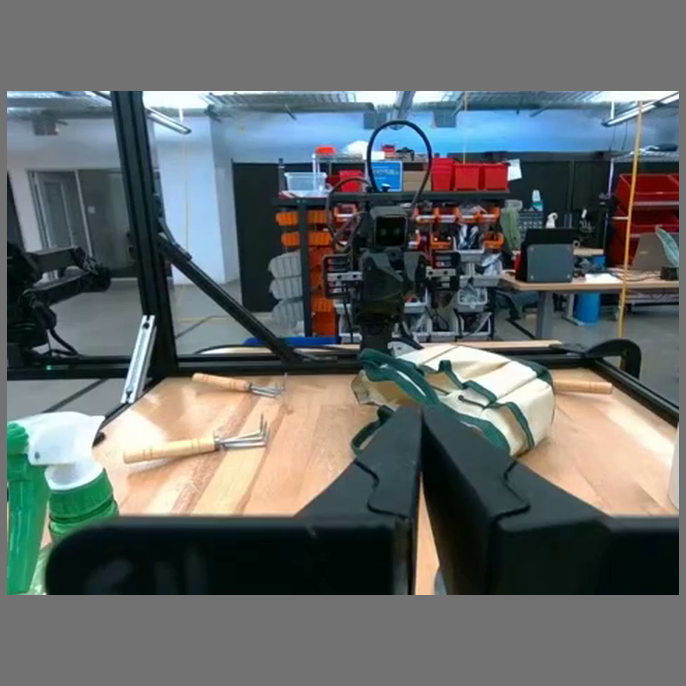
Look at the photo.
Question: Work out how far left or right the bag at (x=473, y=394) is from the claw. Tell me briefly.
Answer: Probably 9.5 centimetres to the right.

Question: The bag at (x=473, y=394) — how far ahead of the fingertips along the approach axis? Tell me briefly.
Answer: 33.5 centimetres in the pointing direction.

